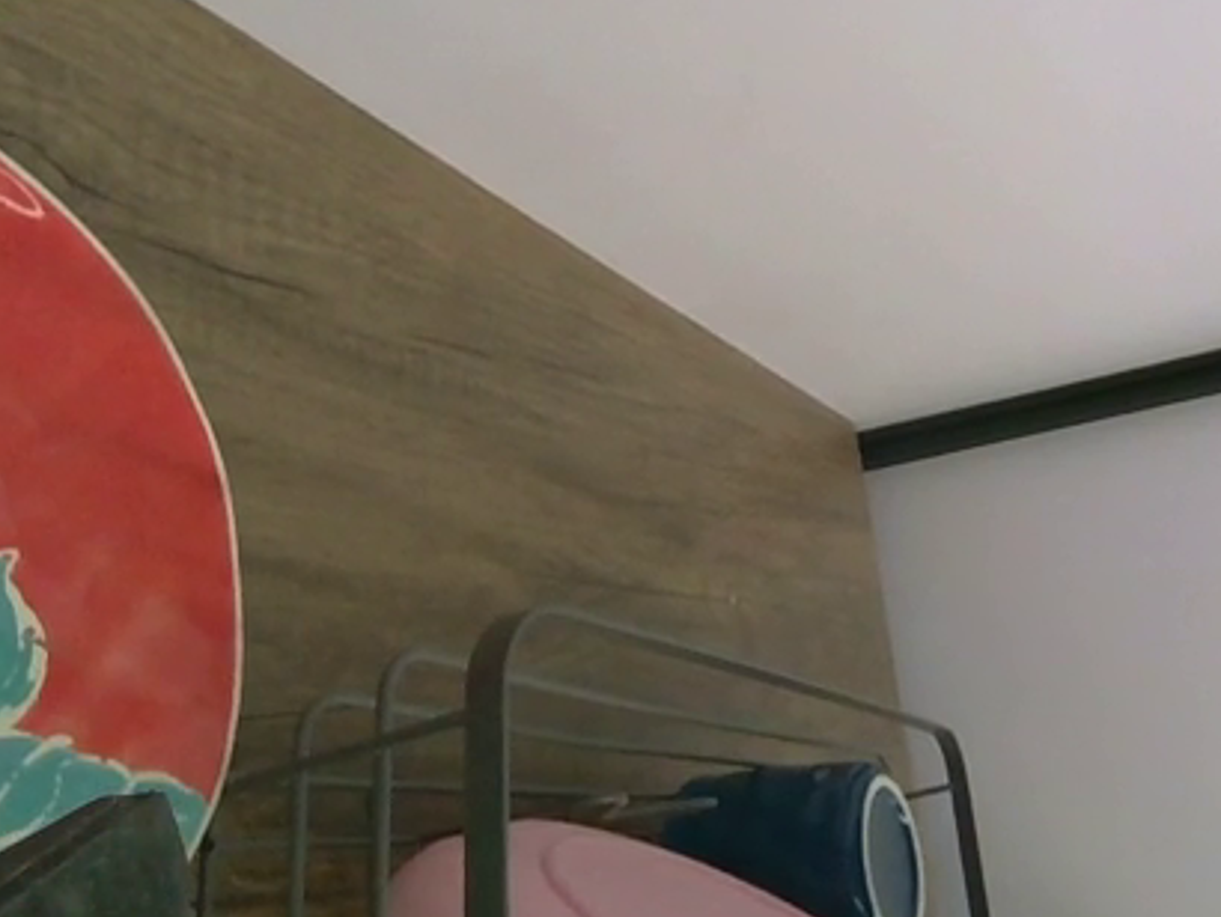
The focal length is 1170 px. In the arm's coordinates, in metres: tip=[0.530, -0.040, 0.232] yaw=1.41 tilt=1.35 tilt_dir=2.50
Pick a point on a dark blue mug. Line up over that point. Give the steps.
Dark blue mug: at (805, 838)
Where the gripper would land: left of the image
Error right in the image: about 0.357 m
Error up in the image: about 0.110 m
Image right, in the arm's axes = (cos(yaw), sin(yaw)) = (cos(1.41), sin(1.41)) = (0.160, 0.987)
Image up, in the arm's axes = (-sin(yaw), cos(yaw)) = (-0.987, 0.160)
Move = error right * image right + error up * image up = 0.357 * (0.160, 0.987) + 0.110 * (-0.987, 0.160) = (-0.051, 0.370) m
Target = tip + move = (0.530, -0.040) + (-0.051, 0.370) = (0.479, 0.330) m
Distance to move = sqrt((-0.051)^2 + 0.370^2) = 0.373 m
Already lined up (within 0.02 m)? 0.373 >= 0.02, so no
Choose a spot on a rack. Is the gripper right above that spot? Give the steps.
Rack: at (486, 844)
Where the gripper would land: left of the image
Error right in the image: about 0.105 m
Error up in the image: about 0.040 m
Image right, in the arm's axes = (cos(yaw), sin(yaw)) = (cos(1.41), sin(1.41)) = (0.160, 0.987)
Image up, in the arm's axes = (-sin(yaw), cos(yaw)) = (-0.987, 0.160)
Move = error right * image right + error up * image up = 0.105 * (0.160, 0.987) + 0.040 * (-0.987, 0.160) = (-0.023, 0.110) m
Target = tip + move = (0.530, -0.040) + (-0.023, 0.110) = (0.507, 0.070) m
Distance to move = sqrt((-0.023)^2 + 0.110^2) = 0.112 m
Lined up (within 0.02 m)? 0.112 >= 0.02, so no
